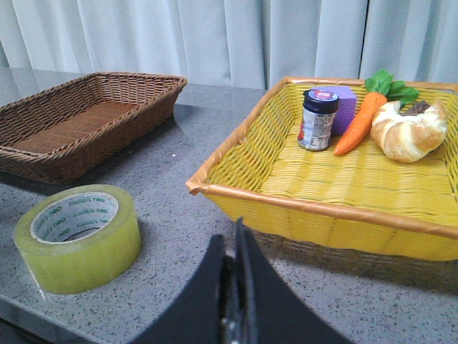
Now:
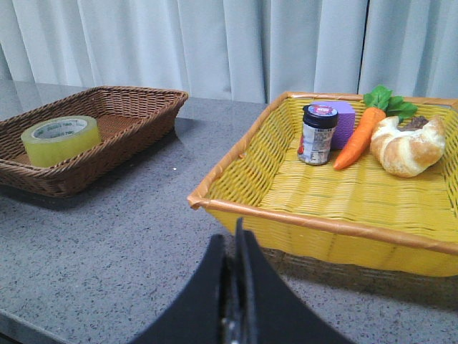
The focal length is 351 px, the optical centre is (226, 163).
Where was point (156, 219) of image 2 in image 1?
[155, 205]
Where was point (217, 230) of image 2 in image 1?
[217, 216]
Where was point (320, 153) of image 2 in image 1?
[320, 139]
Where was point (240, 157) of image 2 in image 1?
[239, 143]
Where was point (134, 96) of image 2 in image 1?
[132, 82]
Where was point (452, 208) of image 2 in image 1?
[453, 193]
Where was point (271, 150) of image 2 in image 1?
[271, 135]
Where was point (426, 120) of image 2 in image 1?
[428, 104]
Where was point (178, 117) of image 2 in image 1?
[177, 103]
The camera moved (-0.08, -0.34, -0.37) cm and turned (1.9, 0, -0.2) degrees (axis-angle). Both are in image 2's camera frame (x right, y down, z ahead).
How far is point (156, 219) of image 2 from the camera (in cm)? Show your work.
Match in image 1: (155, 205)
Lens distortion: small
Without the rotation = (155, 205) rotated by (-1.9, 0, 0.2) degrees = (155, 217)
Parallax in y = 217 − 219 = -2 px, too small to triangulate
Estimated depth ≈ 43.7 cm
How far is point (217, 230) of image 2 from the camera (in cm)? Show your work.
Match in image 1: (217, 216)
Lens distortion: small
Without the rotation = (217, 216) rotated by (-1.9, 0, 0.2) degrees = (217, 228)
Parallax in y = 228 − 230 = -2 px, too small to triangulate
Estimated depth ≈ 41.2 cm
